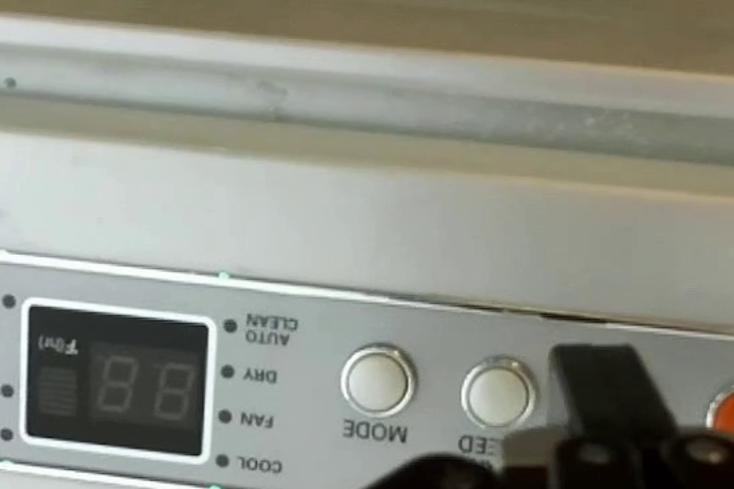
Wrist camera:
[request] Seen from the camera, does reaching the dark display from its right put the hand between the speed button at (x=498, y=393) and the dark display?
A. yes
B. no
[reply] A.
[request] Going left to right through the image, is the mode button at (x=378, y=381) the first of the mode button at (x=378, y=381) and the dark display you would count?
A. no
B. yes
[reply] A.
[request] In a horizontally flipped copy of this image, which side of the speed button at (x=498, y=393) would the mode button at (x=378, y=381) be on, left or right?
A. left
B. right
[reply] B.
